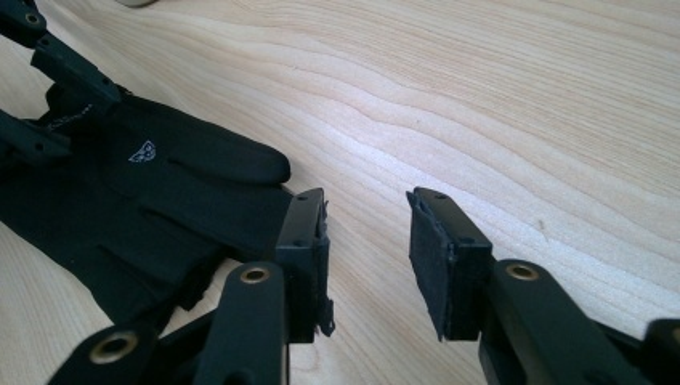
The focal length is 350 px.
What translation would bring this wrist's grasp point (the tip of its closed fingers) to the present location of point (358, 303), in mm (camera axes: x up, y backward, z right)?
(-41, -35, -1)

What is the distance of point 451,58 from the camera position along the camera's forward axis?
19.6 cm

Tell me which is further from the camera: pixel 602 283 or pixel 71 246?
pixel 71 246

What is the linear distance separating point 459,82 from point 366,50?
62 millimetres

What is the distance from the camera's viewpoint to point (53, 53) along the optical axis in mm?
167

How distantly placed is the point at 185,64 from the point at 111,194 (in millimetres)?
111

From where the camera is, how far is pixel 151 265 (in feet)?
0.53

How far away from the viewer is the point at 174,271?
16.0 cm

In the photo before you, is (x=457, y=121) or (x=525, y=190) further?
(x=457, y=121)

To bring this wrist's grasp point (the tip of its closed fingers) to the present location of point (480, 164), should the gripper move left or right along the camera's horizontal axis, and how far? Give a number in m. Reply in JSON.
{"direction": "right", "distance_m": 0.057}

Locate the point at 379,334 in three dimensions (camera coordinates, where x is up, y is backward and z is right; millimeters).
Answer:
(-57, -140, 16)

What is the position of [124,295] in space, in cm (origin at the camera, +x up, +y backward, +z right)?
(-4.7, -15.7, -9.7)

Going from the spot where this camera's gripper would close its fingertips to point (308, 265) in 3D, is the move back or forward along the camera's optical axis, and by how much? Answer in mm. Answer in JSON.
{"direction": "back", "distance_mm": 39}

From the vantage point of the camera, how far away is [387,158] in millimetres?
176

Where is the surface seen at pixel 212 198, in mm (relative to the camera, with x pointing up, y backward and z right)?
(-3, -175, -64)

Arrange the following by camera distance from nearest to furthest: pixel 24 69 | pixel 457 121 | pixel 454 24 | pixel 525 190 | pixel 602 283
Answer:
1. pixel 602 283
2. pixel 525 190
3. pixel 457 121
4. pixel 454 24
5. pixel 24 69

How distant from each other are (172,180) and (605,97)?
0.22 m

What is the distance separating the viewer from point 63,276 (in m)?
0.19

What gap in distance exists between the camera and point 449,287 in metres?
0.07

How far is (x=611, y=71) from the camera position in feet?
0.56

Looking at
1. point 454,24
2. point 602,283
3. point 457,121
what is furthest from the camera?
point 454,24

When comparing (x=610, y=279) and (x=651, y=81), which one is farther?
(x=651, y=81)

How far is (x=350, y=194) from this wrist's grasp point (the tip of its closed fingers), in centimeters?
6.0

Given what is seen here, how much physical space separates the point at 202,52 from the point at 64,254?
0.524 ft

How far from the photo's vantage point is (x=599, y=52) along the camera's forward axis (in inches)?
6.93

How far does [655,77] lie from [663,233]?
0.08m

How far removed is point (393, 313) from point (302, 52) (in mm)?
172
